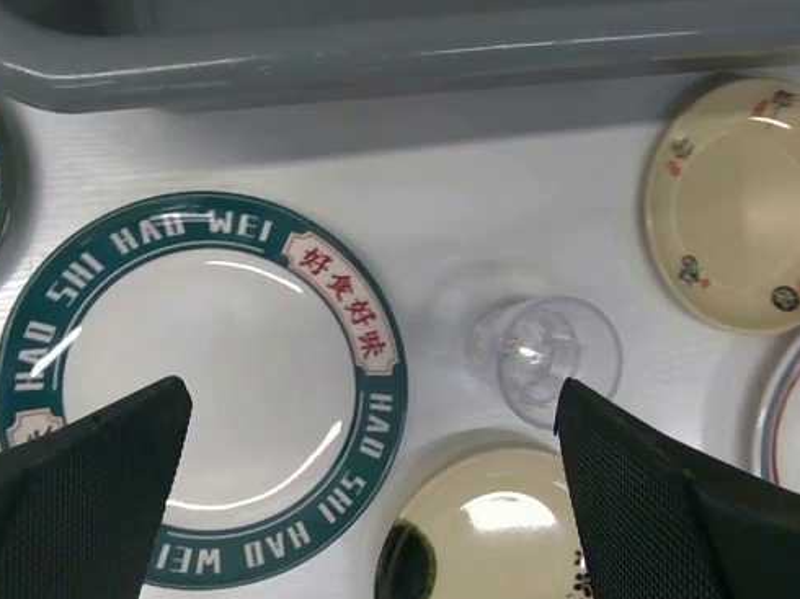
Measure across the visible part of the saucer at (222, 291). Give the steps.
Real size ≈ 19.9 cm
Edges: (64, 245), (357, 515)
Size in pixels = √((357 − 64)² + (515 − 245)²) = 398 px
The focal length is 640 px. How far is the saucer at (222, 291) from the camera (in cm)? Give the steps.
Distance = focal length × real size / size in pixels = 640 × 19.9 / 398 = 32.0 cm
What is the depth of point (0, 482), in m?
0.084
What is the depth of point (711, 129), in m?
0.381
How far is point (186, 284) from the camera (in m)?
0.335
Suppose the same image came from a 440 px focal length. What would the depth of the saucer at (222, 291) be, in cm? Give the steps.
Distance = focal length × real size / size in pixels = 440 × 19.9 / 398 = 22.0 cm
